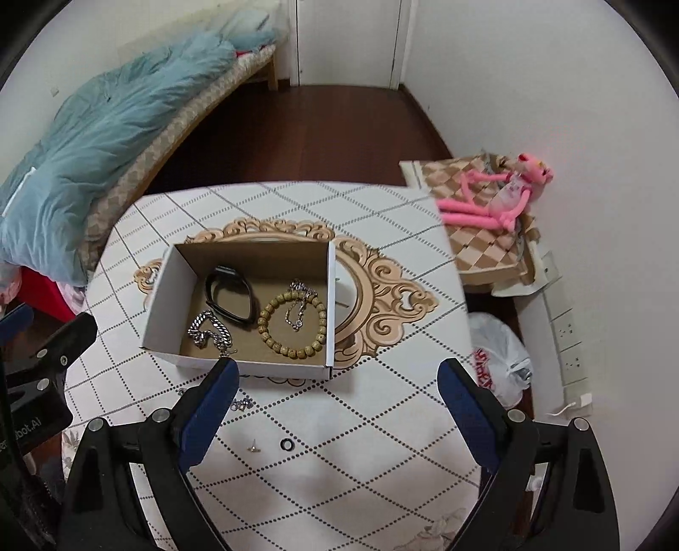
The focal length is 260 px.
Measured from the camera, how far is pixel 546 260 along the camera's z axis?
0.537m

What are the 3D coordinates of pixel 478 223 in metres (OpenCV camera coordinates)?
(0.394, -0.183, 0.644)

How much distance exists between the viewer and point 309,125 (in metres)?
1.313

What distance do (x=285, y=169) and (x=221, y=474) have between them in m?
1.158

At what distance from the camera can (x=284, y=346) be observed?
0.859ft

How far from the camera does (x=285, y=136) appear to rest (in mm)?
1243

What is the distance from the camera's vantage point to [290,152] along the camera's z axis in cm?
115.9

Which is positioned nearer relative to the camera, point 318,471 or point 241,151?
point 318,471

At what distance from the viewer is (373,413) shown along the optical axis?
0.234m

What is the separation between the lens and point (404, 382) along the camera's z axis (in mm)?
249

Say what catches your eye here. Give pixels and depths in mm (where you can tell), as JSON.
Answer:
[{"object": "ear stud", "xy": [253, 446], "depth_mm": 212}, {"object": "bead bracelet", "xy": [293, 324]}, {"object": "black band", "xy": [231, 299]}, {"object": "plastic bag", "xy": [501, 356], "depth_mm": 535}, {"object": "silver chain bracelet", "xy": [210, 331]}, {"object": "open cardboard box", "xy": [161, 292], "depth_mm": 220}]

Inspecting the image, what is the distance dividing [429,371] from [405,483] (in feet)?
0.398

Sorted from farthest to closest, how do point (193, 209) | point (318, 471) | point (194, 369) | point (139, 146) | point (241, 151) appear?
point (241, 151)
point (139, 146)
point (193, 209)
point (194, 369)
point (318, 471)

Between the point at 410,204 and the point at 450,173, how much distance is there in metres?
0.499

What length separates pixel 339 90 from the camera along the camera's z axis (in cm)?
166.3

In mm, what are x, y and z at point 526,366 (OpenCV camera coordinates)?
(464, 194, 501)

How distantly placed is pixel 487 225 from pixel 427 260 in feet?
1.522

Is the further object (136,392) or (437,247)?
(437,247)
